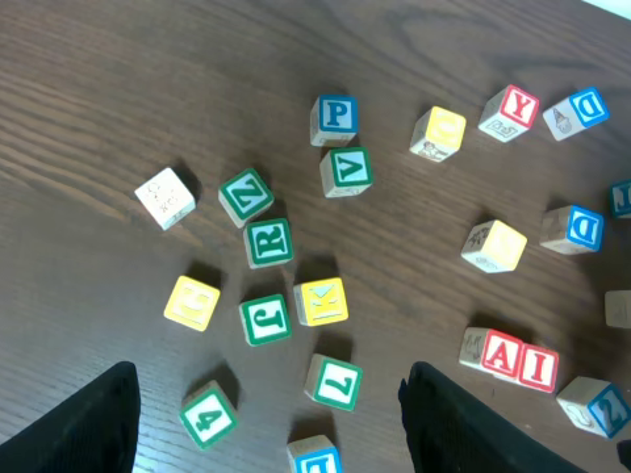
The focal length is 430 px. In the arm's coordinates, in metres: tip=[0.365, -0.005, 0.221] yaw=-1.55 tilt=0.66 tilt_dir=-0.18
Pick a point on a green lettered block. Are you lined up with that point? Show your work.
Green lettered block: pixel (263, 313)
Going straight down, the gripper lands at: (220, 340)
Offset right in the picture ≈ 0.027 m
Offset up in the picture ≈ 0.019 m
Picture right, in the arm's axes = (cos(yaw), sin(yaw)) = (cos(-1.55), sin(-1.55)) = (0.021, -1.000)
Picture up, in the arm's axes = (-sin(yaw), cos(yaw)) = (1.000, 0.021)
Move = offset right * picture right + offset up * picture up = 0.027 * (0.021, -1.000) + 0.019 * (1.000, 0.021) = (0.020, -0.027) m
New position = tip + move = (0.365, -0.005) + (0.020, -0.027) = (0.385, -0.032) m
Distance to move = sqrt(0.020^2 + (-0.027)^2) = 0.034 m
Lined up (within 0.02 m)? 0.034 >= 0.02, so no
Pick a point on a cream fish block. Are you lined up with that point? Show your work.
Cream fish block: pixel (494, 245)
Going straight down, the gripper lands at: (220, 340)
Offset right in the picture ≈ 0.205 m
Offset up in the picture ≈ 0.072 m
Picture right, in the arm's axes = (cos(yaw), sin(yaw)) = (cos(-1.55), sin(-1.55)) = (0.021, -1.000)
Picture up, in the arm's axes = (-sin(yaw), cos(yaw)) = (1.000, 0.021)
Move = offset right * picture right + offset up * picture up = 0.205 * (0.021, -1.000) + 0.072 * (1.000, 0.021) = (0.076, -0.203) m
New position = tip + move = (0.365, -0.005) + (0.076, -0.203) = (0.441, -0.208) m
Distance to move = sqrt(0.076^2 + (-0.203)^2) = 0.217 m
Lined up (within 0.02 m)? 0.217 >= 0.02, so no
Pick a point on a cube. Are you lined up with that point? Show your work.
Cube: pixel (579, 112)
Going straight down, the gripper lands at: (220, 340)
Offset right in the picture ≈ 0.293 m
Offset up in the picture ≈ 0.187 m
Picture right, in the arm's axes = (cos(yaw), sin(yaw)) = (cos(-1.55), sin(-1.55)) = (0.021, -1.000)
Picture up, in the arm's axes = (-sin(yaw), cos(yaw)) = (1.000, 0.021)
Move = offset right * picture right + offset up * picture up = 0.293 * (0.021, -1.000) + 0.187 * (1.000, 0.021) = (0.193, -0.289) m
New position = tip + move = (0.365, -0.005) + (0.193, -0.289) = (0.558, -0.294) m
Distance to move = sqrt(0.193^2 + (-0.289)^2) = 0.348 m
Lined up (within 0.02 m)? 0.348 >= 0.02, so no
